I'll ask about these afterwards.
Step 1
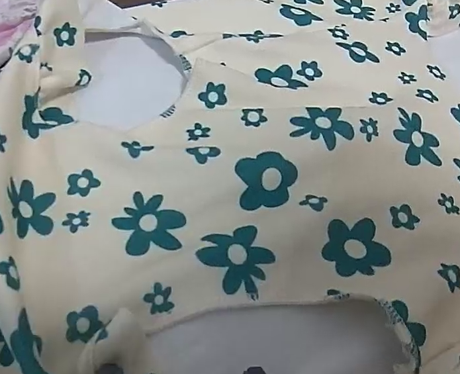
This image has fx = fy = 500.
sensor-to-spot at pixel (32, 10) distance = 10.9 inches
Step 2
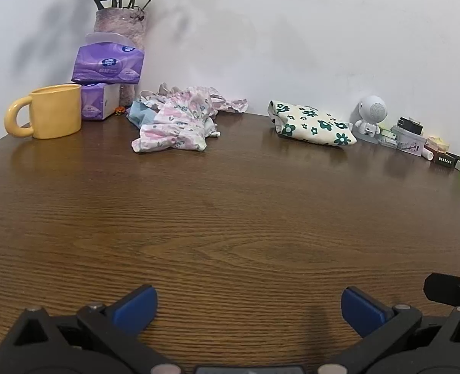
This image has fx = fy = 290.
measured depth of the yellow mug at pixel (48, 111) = 14.3 inches
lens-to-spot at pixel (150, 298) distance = 5.0 inches
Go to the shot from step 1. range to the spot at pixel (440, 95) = 11.1 inches
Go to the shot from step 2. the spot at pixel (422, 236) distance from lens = 10.5 inches
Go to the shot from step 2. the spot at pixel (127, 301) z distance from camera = 4.2 inches
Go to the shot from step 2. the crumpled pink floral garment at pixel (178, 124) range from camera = 15.7 inches
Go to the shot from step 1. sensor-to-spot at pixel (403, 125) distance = 9.9 inches
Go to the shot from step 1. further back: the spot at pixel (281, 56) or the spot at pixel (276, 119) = the spot at pixel (281, 56)
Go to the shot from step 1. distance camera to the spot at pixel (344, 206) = 8.3 inches
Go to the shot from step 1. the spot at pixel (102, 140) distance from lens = 8.9 inches
